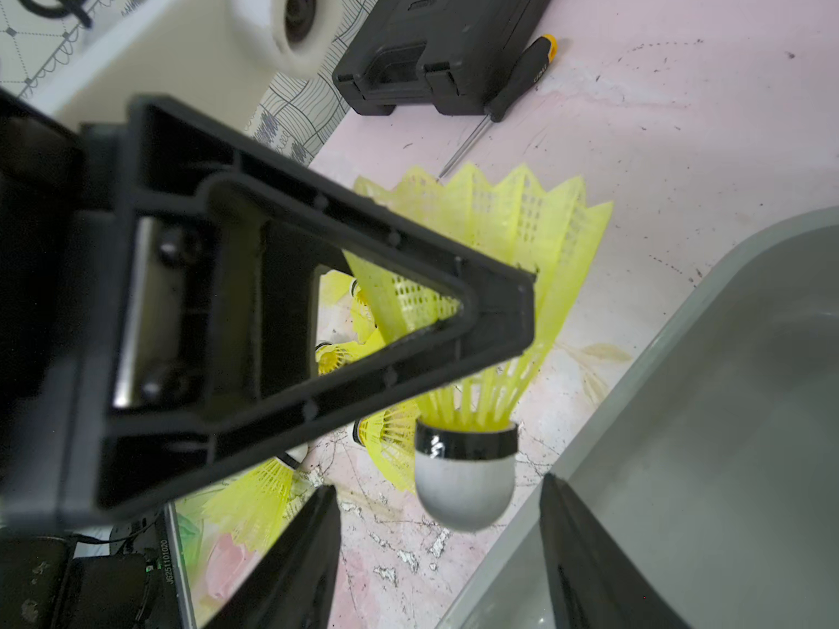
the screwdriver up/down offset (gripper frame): up by 0.112 m
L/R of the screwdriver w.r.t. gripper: right
